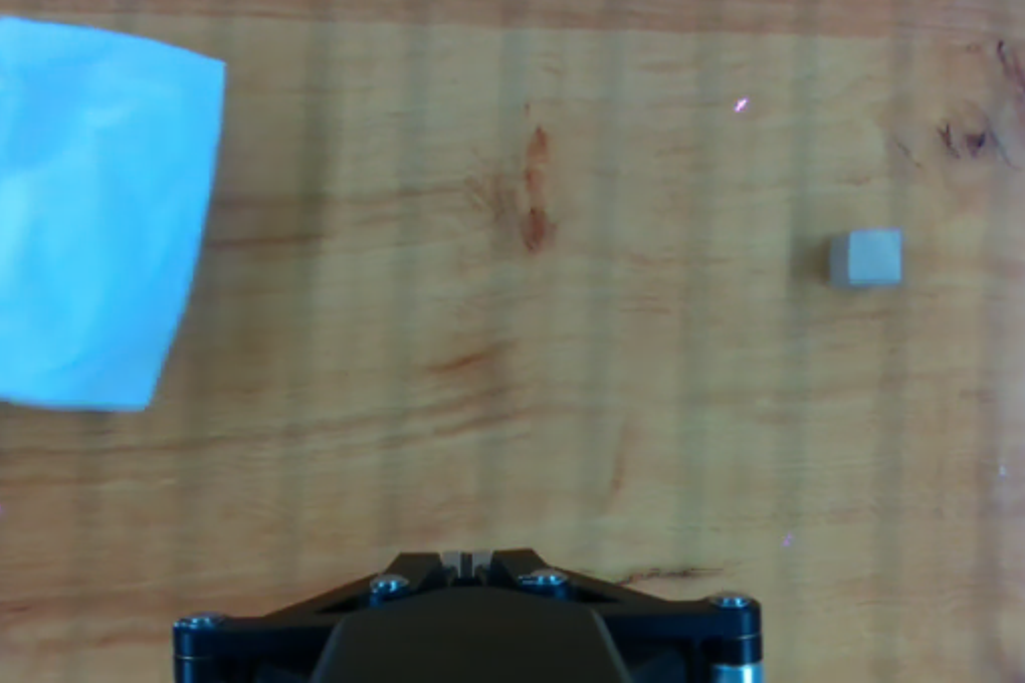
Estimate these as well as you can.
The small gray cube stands 2 cm high.
